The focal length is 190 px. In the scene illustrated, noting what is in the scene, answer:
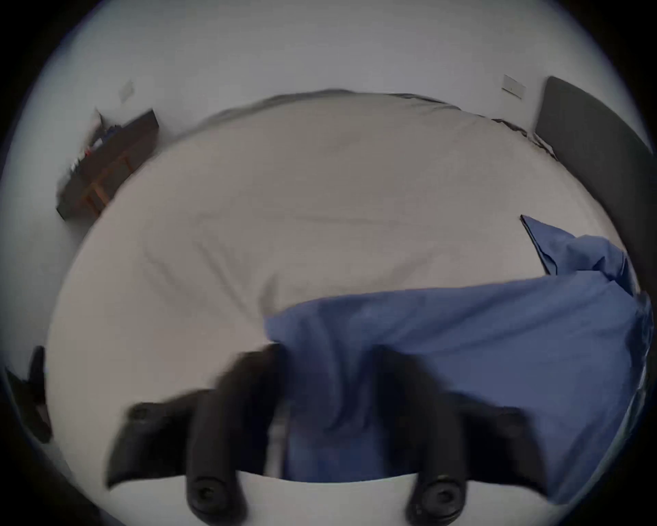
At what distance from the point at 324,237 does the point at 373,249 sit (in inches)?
1.63

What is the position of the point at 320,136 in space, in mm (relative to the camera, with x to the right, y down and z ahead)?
(-15, -227, 299)

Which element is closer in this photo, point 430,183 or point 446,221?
point 446,221

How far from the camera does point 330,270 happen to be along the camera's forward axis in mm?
143

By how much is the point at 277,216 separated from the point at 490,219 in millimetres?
230

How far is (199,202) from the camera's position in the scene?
0.713 ft

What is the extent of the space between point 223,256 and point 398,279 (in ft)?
0.486

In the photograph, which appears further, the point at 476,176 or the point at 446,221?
the point at 476,176

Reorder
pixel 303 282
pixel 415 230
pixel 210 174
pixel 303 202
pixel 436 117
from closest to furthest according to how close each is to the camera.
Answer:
pixel 303 282 < pixel 415 230 < pixel 303 202 < pixel 210 174 < pixel 436 117

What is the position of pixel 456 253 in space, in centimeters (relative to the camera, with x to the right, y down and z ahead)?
(10.9, -0.9, 14.3)

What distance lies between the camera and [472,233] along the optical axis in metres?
0.154

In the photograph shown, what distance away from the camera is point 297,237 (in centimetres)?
16.3

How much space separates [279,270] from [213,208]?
13.8 cm

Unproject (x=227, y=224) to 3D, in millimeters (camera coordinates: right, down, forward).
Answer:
(-106, -41, 183)

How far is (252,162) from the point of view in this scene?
262 mm

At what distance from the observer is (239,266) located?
0.496 ft

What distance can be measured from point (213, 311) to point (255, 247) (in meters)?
0.065

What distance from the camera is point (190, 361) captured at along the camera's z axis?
108 mm

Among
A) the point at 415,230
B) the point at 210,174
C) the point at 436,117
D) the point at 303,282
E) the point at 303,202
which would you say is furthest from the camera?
the point at 436,117

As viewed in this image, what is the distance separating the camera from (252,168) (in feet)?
0.816

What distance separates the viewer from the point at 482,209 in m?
0.173

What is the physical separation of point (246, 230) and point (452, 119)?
679 millimetres

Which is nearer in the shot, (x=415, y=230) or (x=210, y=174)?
(x=415, y=230)
